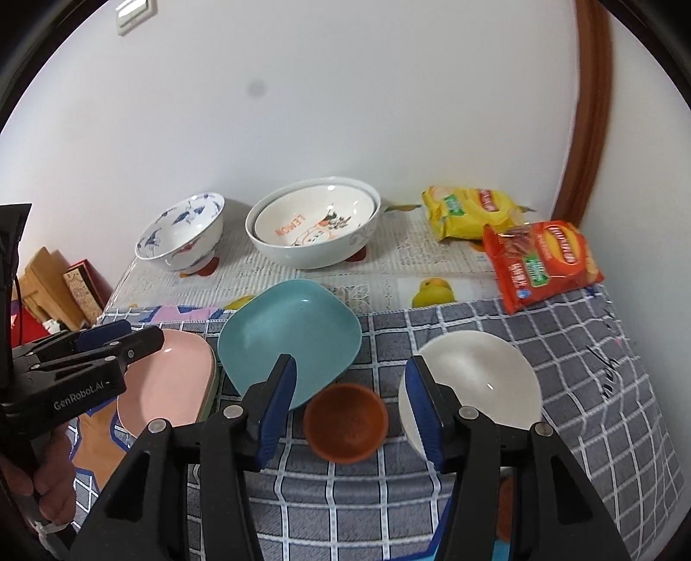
Is pixel [467, 306] less than 10 centimeters away from where the picture was taken? Write 1 for yes and 0 for no. 0
Find the depth of pixel [299, 288]. (Unit: cm) Leave out the unit. 31.1
Given pixel [369, 374] and pixel [317, 324], return the one farther from the camera. pixel [317, 324]
What is the distance between the camera and pixel [148, 149] (cm)? Leave out the unit. 34.5
What's the z-distance of pixel [434, 173] from the camera (cm)? Leave out the unit. 42.8
Camera-to-pixel [470, 288] range (cm)? Leave out the unit. 31.5
